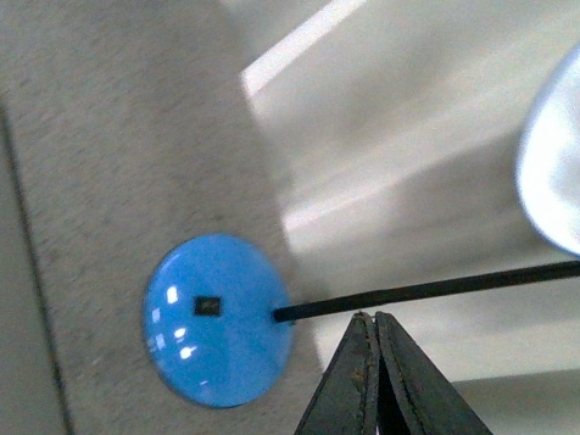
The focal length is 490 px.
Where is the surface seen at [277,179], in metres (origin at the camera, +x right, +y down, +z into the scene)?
(-0.013, -0.040, 0.516)

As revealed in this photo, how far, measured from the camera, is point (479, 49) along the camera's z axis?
1.253ft

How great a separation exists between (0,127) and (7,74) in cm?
4.6

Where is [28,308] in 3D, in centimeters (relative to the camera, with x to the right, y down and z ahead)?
(-16.1, 5.7, 30.8)

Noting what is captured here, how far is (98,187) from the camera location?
0.374 meters

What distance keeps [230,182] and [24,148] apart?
17.8 centimetres

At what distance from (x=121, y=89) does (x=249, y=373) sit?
259 millimetres

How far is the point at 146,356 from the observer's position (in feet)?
1.168

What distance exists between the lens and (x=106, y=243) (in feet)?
1.193

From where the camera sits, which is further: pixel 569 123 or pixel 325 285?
pixel 325 285

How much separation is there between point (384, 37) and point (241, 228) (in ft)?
0.700

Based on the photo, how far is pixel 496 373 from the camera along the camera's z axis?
0.351m

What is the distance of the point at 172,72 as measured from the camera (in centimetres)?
46.3

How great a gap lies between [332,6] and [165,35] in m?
0.162

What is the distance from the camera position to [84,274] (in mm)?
345

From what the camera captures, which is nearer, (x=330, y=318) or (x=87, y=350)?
(x=87, y=350)

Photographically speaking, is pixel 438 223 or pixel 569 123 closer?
pixel 569 123

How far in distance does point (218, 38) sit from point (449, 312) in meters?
0.366

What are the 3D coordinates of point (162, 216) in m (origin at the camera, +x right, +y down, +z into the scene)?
(-0.104, -0.001, 0.405)

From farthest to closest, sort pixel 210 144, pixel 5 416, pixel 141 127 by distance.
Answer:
pixel 210 144 → pixel 141 127 → pixel 5 416

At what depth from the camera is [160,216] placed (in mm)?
403

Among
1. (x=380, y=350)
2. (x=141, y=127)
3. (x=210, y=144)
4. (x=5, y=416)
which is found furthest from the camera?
(x=210, y=144)

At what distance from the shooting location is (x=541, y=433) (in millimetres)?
331
